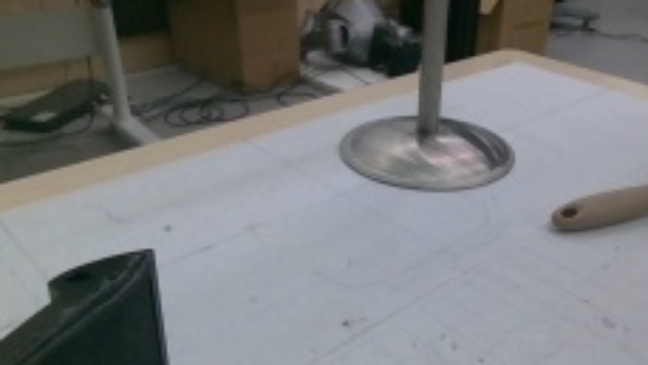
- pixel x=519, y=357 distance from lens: 29.9 cm
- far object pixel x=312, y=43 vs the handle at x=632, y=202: pixel x=312, y=43
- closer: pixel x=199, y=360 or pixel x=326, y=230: pixel x=199, y=360
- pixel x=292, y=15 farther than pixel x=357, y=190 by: 200.9 cm
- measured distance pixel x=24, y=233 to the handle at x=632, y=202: 41.3 cm
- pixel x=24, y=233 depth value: 41.6 cm
